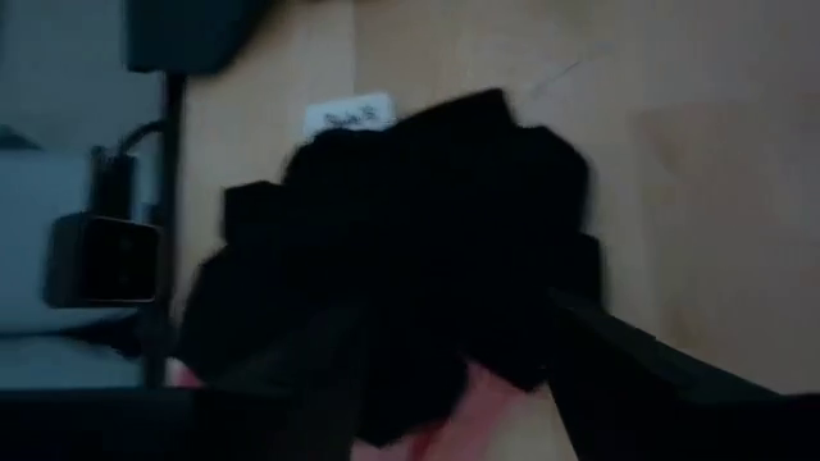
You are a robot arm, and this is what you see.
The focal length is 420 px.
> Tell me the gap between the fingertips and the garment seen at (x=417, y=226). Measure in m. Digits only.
0.049
